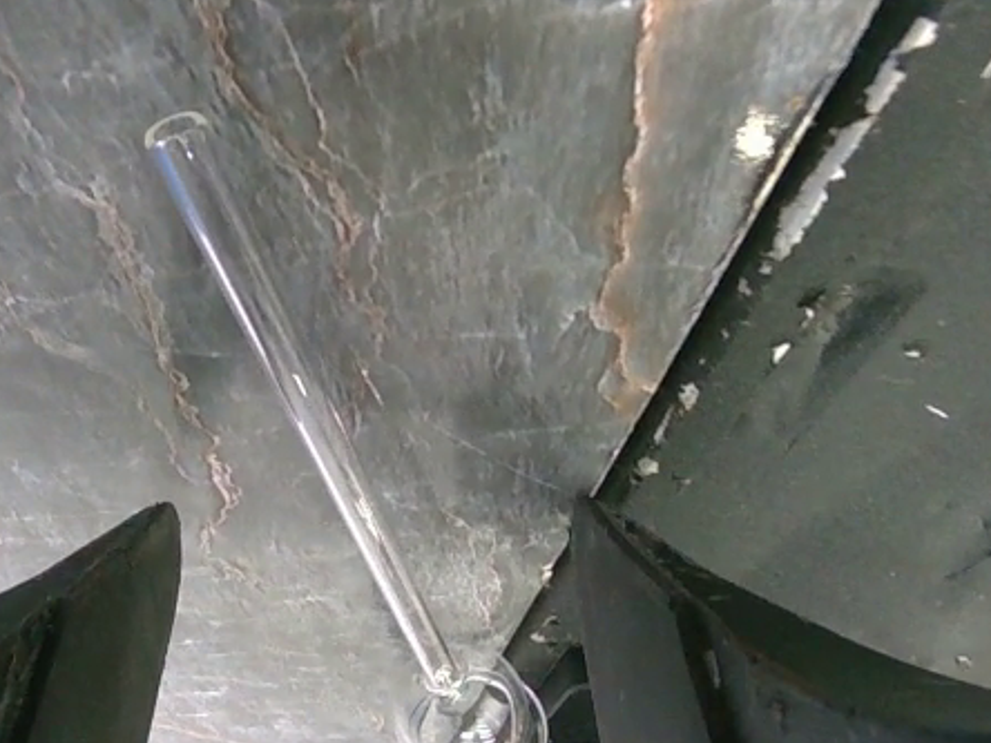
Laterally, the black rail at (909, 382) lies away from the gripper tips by 2.8 inches right.
